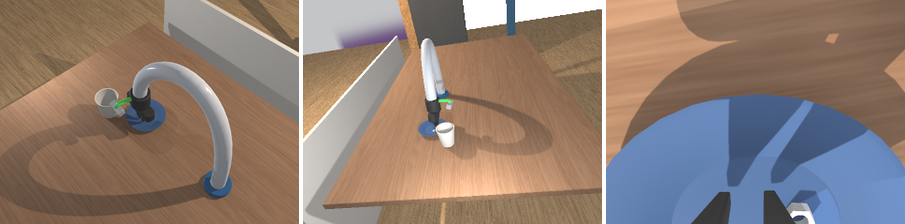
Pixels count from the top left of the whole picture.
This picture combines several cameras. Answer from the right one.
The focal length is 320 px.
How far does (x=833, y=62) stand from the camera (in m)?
0.133

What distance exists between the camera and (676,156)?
133 mm

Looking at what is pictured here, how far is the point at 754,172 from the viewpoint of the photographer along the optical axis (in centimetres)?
14.5

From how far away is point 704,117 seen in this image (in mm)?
122

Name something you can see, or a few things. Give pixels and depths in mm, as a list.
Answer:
- nut [801, 211]: 145 mm
- plate [746, 164]: 144 mm

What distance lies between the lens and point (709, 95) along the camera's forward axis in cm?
13.7

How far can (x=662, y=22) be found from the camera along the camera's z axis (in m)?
0.128

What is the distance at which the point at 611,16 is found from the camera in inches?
4.99

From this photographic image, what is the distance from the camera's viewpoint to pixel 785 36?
130mm
